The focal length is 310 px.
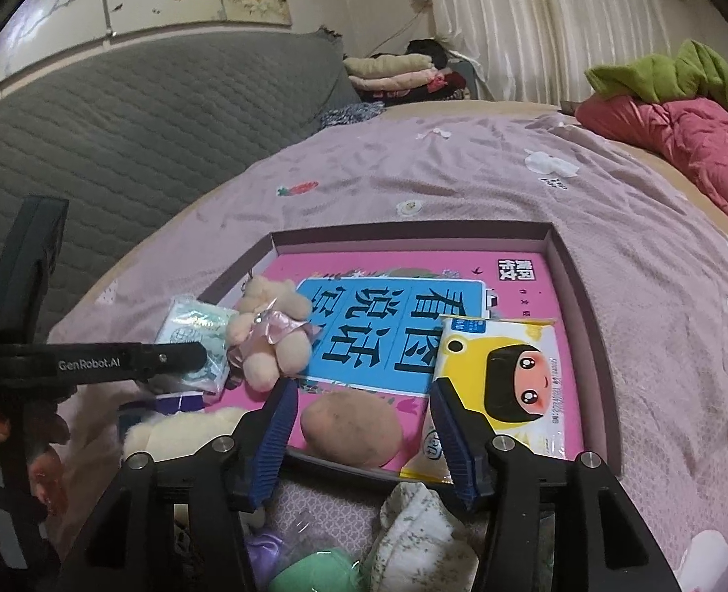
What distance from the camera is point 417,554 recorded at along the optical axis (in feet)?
0.22

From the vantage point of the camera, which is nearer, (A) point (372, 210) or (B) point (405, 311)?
(B) point (405, 311)

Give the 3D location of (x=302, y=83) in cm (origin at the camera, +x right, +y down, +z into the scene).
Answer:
(-26.9, -92.2, 107.7)

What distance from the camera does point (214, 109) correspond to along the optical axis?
0.72 m

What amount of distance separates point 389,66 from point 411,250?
169.6cm

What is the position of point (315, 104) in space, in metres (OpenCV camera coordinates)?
(-0.215, -0.855, 1.163)

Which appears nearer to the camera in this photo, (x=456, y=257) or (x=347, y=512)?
(x=347, y=512)

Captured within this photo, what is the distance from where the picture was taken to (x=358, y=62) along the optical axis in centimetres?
143.4

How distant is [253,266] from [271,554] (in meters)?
0.28

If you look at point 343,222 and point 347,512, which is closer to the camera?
point 347,512

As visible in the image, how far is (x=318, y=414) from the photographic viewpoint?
0.393 feet

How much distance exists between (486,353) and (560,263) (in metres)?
0.11

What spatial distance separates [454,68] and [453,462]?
2.66 meters

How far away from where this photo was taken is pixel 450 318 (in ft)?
0.62

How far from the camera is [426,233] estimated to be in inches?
11.17

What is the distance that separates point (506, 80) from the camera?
1.88 m

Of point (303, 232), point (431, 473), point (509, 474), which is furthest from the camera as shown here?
point (303, 232)

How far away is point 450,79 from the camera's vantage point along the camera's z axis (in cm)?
166.5

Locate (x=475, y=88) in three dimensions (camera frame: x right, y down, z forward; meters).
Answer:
(0.915, -1.720, 1.974)

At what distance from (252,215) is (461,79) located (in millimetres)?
2265

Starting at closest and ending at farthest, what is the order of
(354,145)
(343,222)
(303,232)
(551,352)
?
(551,352) < (303,232) < (343,222) < (354,145)

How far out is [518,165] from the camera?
1.316 ft

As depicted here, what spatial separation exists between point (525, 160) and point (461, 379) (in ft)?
1.41
